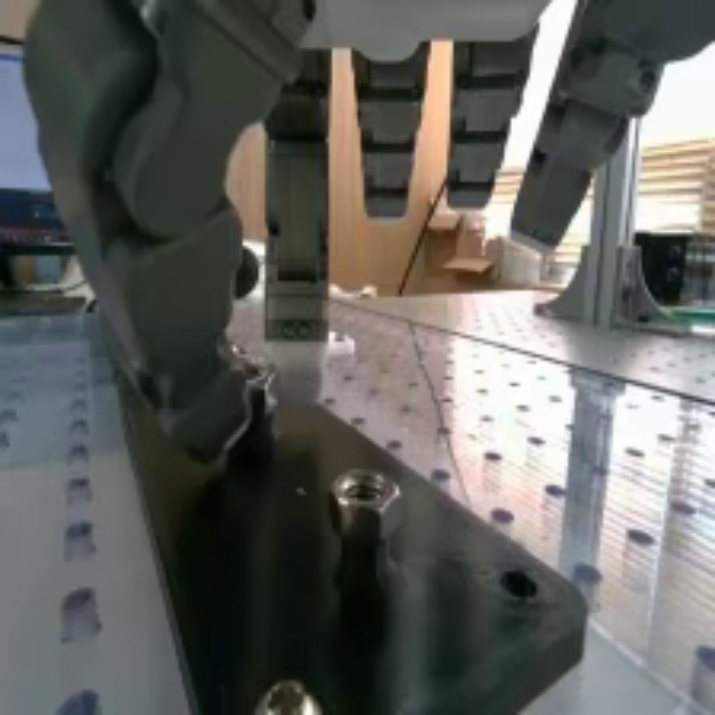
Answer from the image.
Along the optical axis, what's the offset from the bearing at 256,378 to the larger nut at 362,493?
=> -4.8 centimeters
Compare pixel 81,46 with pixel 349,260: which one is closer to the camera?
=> Pixel 81,46
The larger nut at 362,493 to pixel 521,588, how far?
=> 3.6 centimeters
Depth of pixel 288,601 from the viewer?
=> 8.2 centimeters
